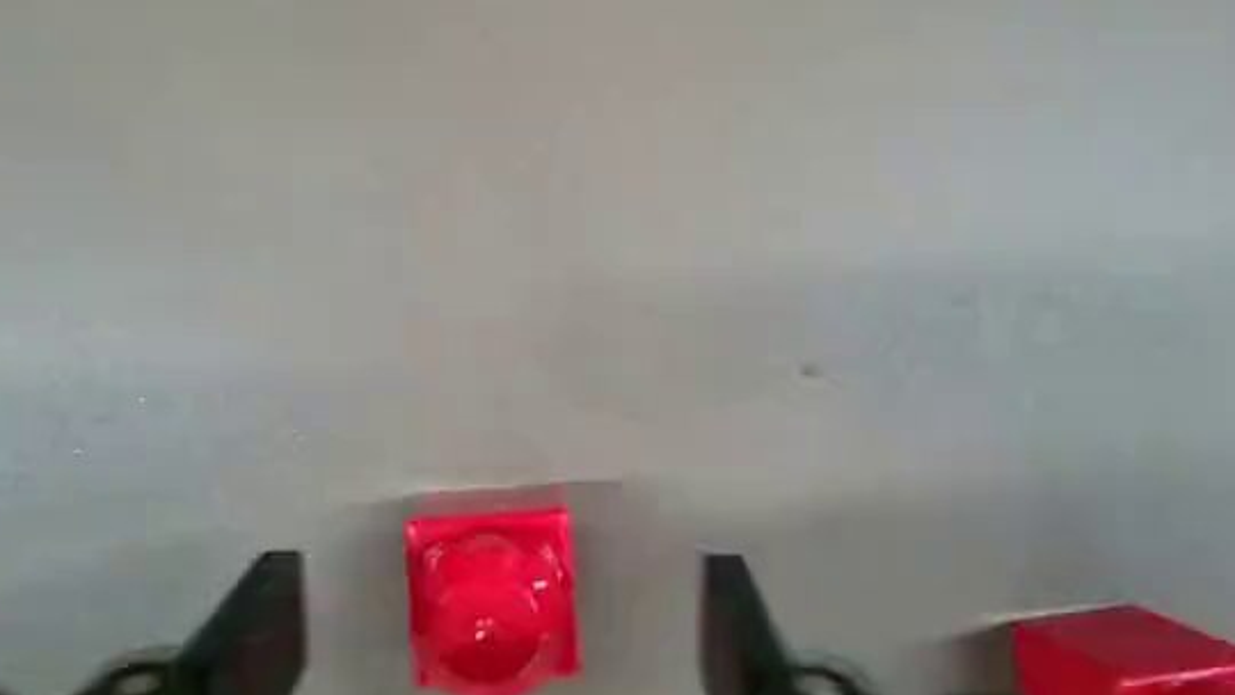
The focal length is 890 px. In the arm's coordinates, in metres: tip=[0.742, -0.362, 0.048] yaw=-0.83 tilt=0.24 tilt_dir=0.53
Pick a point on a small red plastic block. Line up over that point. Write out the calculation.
Small red plastic block: at (490, 584)
Where the gripper would land: (506, 578)
Offset right in the image ≈ -0.003 m
Offset up in the image ≈ -0.002 m
Image right, in the arm's axes = (cos(yaw), sin(yaw)) = (cos(-0.83), sin(-0.83)) = (0.675, -0.738)
Image up, in the arm's axes = (-sin(yaw), cos(yaw)) = (0.738, 0.675)
Move = offset right × image right + offset up × image up = -0.003 × (0.675, -0.738) + (-0.002) × (0.738, 0.675) = (-0.004, 0.001) m
Goal = tip + move = (0.742, -0.362) + (-0.004, 0.001) = (0.738, -0.361) m
Length of the move = √((-0.004)² + 0.001²) = 0.004 m
Already lined up (within 0.02 m)? 0.004 < 0.02, so yes
